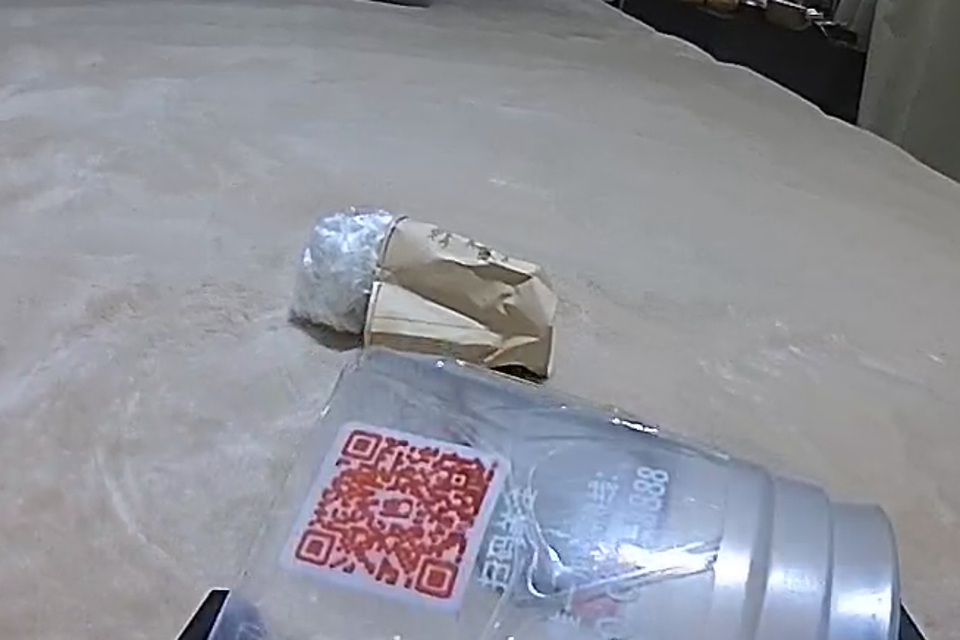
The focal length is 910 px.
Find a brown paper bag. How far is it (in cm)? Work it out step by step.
Pixel: (446, 297)
Opposite edges: (377, 279), (553, 313)
Size in the image = √((553 − 377)² + (313 − 279)²) = 179 px
Physical size ≈ 8.3 cm
Distance from the camera = focal length × physical size ÷ size in the image = 910 × 8.3 ÷ 179 = 42.2 cm
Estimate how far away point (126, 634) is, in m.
0.236
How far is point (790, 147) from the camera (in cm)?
94.2
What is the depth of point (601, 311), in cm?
48.7
